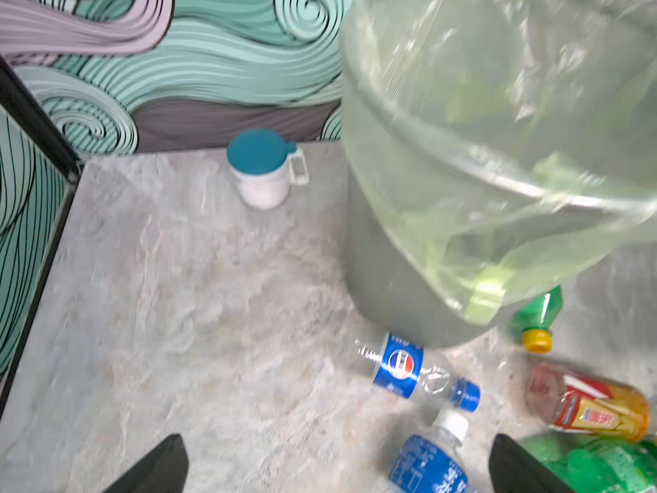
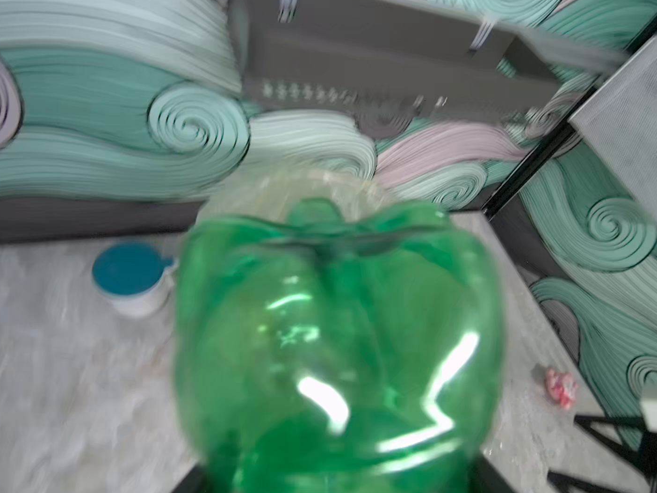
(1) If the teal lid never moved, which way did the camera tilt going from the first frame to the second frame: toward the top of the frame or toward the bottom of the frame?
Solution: toward the top of the frame
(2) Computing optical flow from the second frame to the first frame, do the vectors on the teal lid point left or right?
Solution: right
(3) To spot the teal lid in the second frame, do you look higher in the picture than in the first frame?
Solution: no
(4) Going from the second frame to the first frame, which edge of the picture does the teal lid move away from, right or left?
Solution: left
